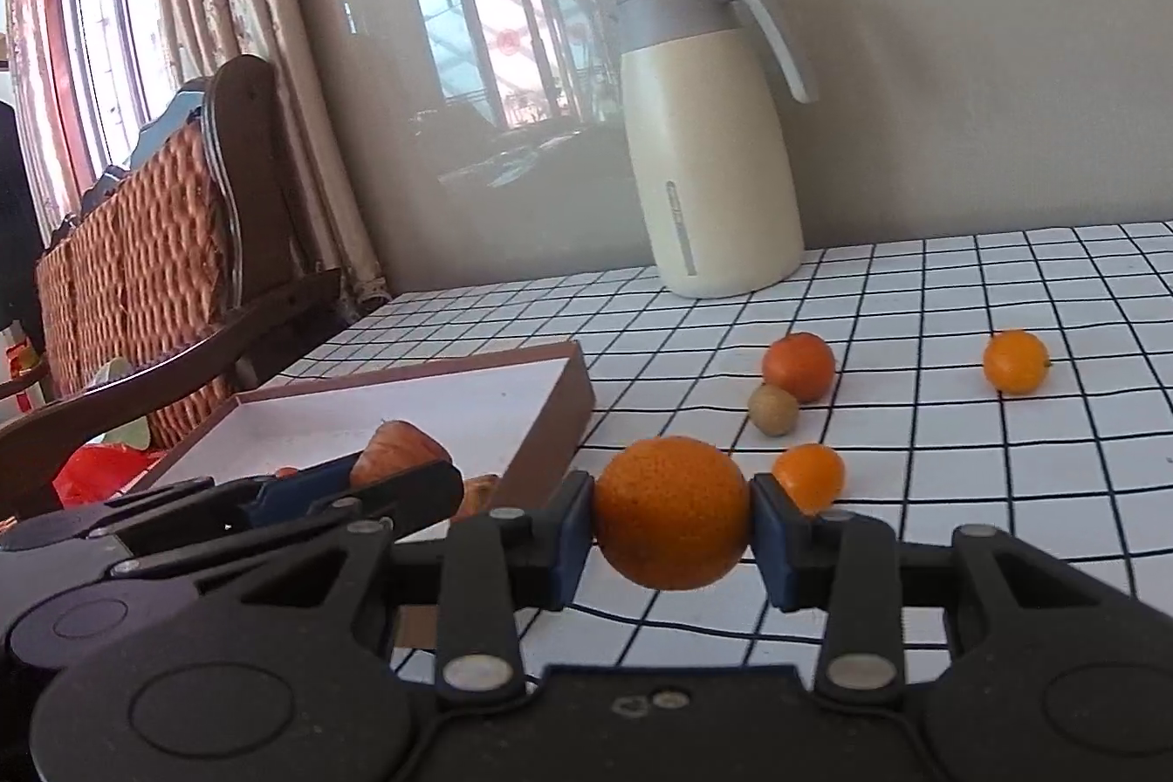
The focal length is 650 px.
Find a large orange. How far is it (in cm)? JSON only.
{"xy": [673, 511], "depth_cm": 11.8}
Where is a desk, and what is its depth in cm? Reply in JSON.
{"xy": [1125, 440], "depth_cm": 25.2}
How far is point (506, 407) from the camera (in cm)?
42.7
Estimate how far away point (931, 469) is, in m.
0.281
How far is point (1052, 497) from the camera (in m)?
0.238
